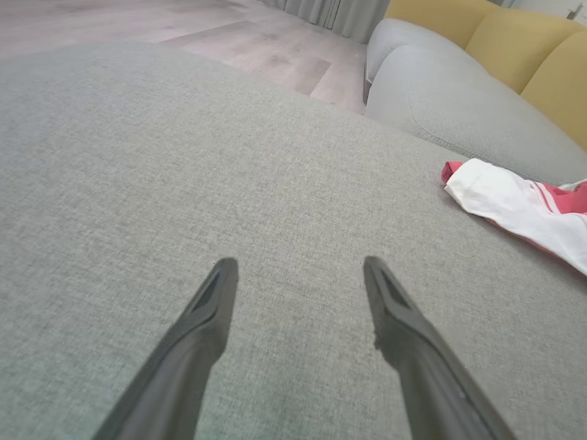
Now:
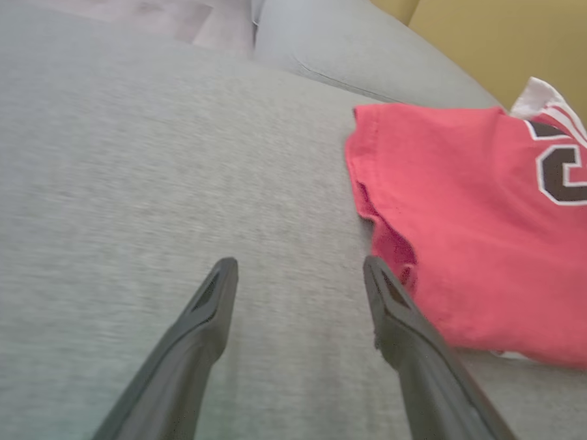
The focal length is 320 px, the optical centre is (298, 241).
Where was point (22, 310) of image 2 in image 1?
[298, 277]
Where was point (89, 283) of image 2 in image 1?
[329, 270]
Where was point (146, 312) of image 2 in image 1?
[362, 294]
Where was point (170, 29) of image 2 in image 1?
[294, 79]
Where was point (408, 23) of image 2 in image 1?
[520, 91]
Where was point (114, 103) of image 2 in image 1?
[319, 156]
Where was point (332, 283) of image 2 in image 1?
[474, 305]
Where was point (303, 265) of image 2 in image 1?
[453, 289]
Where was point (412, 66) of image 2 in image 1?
[526, 138]
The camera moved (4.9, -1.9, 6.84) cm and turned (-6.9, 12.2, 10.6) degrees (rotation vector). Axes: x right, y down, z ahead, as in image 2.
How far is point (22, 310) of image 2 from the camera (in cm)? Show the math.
Same point in image 1: (298, 277)
Lens distortion: too large to triangulate
Depth by eye: about 9.1 cm
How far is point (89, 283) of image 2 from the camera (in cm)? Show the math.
Same point in image 1: (329, 270)
Lens distortion: small
With the camera's turn undone = (329, 270) rotated by (6.9, -12.2, -10.6) degrees = (262, 232)
Parallax in x = 262 - 89 = 173 px
Pixels from centre = 262 - 298 = -36 px
Depth = (focal length * move right - pixels from centre * move ahead) / parallax = (320 * 4.9 - (-36) * 6.84) / 173 = (1568 - (-246.24)) / 173 = 1814.24 / 173 = 10.5 cm
